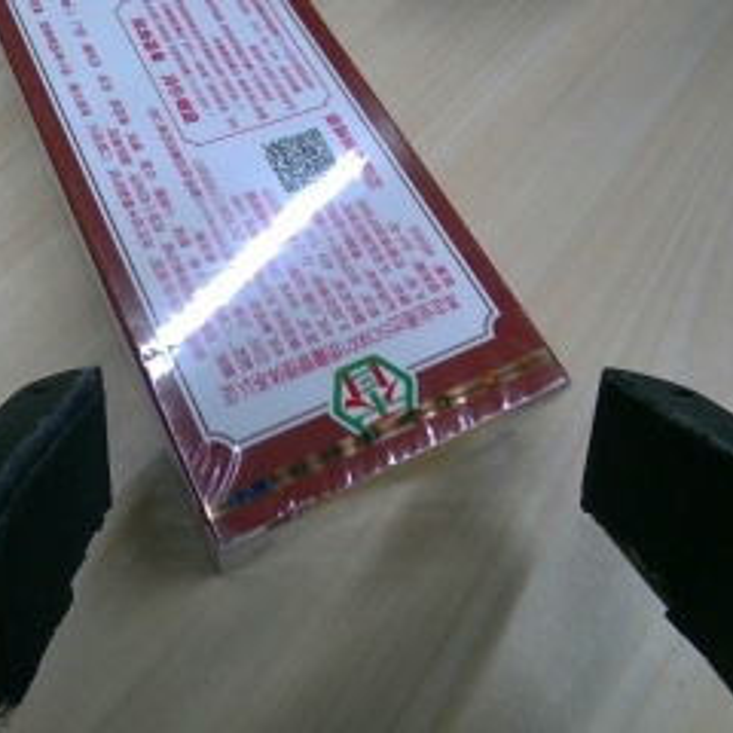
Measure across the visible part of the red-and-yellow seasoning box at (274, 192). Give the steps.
True size ≈ 5.8 cm
Endpoints: (102, 279), (397, 131)
Apparent size = sqrt((397 - 102)^2 + (279 - 131)^2) = 330 px
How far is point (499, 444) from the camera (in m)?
0.122
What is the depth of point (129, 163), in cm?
11.2
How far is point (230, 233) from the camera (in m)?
0.108
